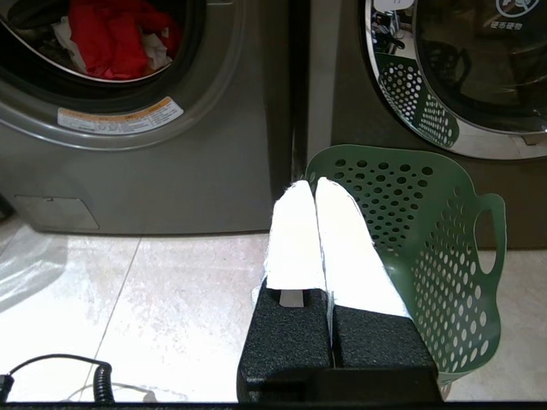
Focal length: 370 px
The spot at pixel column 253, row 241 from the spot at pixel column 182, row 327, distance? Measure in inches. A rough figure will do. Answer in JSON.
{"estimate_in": 10}
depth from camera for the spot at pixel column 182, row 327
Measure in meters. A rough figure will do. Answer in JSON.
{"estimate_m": 0.78}
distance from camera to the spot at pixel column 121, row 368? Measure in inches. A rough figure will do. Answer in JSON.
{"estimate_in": 29}
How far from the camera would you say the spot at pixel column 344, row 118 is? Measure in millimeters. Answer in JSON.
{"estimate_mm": 632}
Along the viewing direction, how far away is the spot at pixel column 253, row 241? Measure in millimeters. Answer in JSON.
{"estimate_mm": 918}
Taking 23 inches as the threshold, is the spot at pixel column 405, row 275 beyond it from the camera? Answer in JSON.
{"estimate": true}
